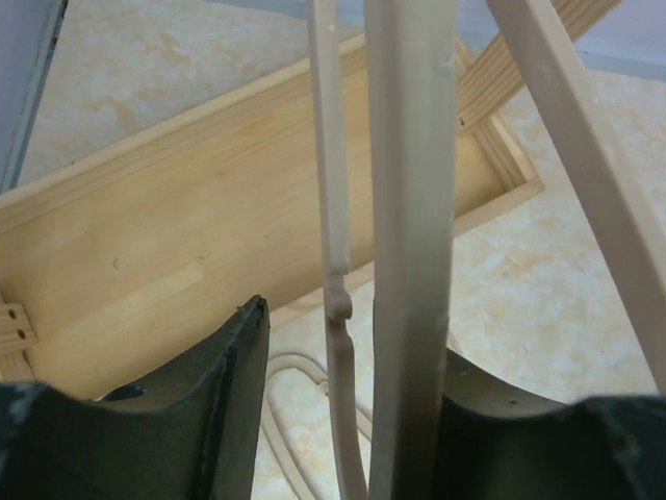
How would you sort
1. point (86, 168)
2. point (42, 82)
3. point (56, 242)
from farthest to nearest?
point (42, 82) → point (56, 242) → point (86, 168)

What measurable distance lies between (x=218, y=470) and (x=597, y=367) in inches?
20.45

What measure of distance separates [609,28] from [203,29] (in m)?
0.462

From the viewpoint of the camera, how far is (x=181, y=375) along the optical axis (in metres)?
0.083

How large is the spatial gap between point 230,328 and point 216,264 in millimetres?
375

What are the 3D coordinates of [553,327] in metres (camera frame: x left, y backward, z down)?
(-0.238, -0.491, 0.084)

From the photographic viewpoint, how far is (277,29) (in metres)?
0.525

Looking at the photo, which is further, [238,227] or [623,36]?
[623,36]

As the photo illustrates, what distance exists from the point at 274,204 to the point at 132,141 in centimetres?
15.6

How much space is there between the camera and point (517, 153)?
18.19 inches

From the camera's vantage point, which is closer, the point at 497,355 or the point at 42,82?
the point at 497,355

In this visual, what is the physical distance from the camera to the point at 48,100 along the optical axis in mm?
499

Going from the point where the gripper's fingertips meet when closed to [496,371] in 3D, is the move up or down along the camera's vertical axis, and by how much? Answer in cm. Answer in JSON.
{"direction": "down", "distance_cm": 11.0}

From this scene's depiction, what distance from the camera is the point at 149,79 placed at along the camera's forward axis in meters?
0.508

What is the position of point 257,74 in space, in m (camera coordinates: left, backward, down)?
(0.088, -0.516, -0.202)

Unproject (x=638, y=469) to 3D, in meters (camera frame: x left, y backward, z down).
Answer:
(-0.021, -0.031, 0.015)

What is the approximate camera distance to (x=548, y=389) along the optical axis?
18.96 inches

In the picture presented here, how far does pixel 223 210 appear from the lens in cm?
48.5

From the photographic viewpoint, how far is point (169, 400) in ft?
0.220

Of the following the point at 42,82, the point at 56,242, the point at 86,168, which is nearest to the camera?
the point at 86,168

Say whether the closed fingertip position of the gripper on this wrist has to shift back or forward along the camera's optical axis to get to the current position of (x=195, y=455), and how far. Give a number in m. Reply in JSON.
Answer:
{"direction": "back", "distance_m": 0.085}

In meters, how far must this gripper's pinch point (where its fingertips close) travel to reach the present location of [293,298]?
0.330

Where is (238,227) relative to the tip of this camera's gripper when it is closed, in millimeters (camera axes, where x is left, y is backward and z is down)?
(98, -334, -43)

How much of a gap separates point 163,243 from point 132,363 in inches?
5.04

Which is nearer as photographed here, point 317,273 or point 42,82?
point 317,273

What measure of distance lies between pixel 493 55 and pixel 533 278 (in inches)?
9.45

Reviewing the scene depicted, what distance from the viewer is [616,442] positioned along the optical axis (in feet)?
0.107
